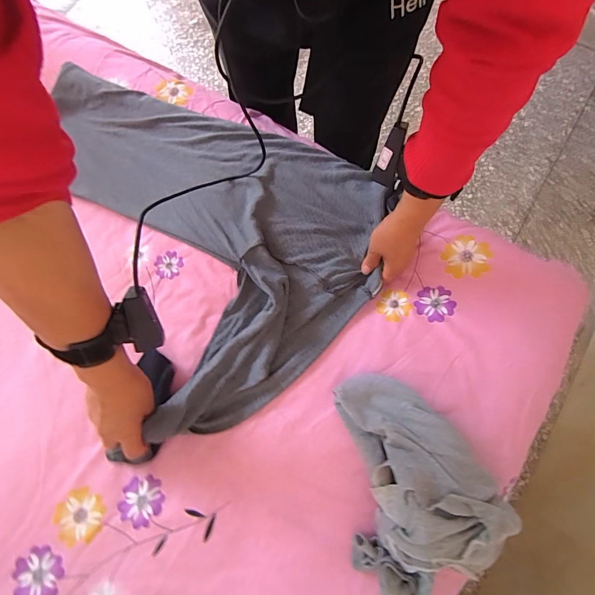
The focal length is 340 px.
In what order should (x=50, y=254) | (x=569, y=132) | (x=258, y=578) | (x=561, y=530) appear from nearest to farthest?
(x=50, y=254) → (x=258, y=578) → (x=561, y=530) → (x=569, y=132)

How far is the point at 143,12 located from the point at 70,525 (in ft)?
5.74

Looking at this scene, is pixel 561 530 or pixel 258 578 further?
pixel 561 530

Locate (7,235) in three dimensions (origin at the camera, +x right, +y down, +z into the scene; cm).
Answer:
(-20.3, -4.3, 25.5)

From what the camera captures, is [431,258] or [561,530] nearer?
[431,258]

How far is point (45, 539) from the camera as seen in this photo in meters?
0.47

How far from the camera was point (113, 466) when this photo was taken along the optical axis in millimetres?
487

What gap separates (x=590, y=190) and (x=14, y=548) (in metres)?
1.56

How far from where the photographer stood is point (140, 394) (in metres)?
0.43

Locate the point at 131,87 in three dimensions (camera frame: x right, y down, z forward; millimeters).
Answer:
(-304, -387, 650)

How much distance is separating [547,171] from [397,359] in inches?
40.07

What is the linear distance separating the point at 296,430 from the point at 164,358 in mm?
223

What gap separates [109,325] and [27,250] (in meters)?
0.12

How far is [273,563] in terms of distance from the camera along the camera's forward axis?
0.43 m

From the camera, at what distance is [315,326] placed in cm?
51.0

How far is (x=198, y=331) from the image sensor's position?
53.5cm

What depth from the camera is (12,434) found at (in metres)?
0.51

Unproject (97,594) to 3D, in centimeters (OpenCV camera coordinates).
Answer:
(-25.4, 38.3, 45.3)

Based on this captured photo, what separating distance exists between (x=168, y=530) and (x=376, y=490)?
28.2cm

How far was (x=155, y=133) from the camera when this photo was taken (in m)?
0.61

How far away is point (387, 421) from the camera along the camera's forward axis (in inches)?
16.84

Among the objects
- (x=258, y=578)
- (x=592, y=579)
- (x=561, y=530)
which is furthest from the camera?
(x=561, y=530)

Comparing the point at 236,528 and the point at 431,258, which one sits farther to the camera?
the point at 431,258
